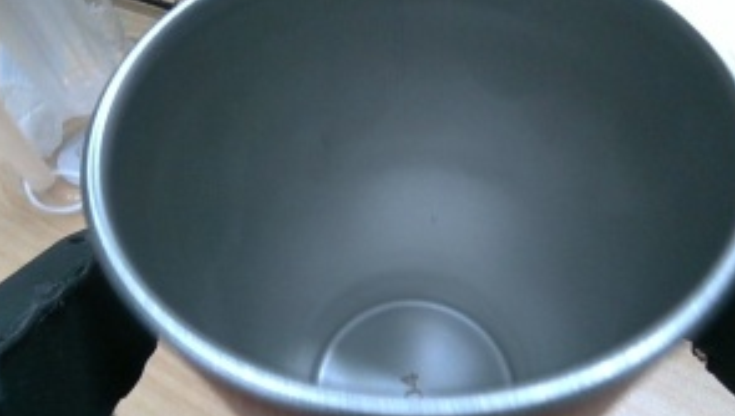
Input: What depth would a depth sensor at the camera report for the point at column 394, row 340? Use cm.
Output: 14.8 centimeters.
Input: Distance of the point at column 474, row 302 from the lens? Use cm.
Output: 14.6 centimeters.
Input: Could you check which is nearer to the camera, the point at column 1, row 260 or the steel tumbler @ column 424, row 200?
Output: The steel tumbler @ column 424, row 200.
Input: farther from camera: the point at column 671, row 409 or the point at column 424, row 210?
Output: The point at column 671, row 409.
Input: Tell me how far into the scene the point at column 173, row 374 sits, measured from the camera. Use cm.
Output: 18.8 centimeters.
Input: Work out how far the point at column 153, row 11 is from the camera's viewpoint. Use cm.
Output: 33.0 centimeters.
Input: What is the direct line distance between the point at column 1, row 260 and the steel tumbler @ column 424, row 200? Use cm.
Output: 18.9 centimeters.
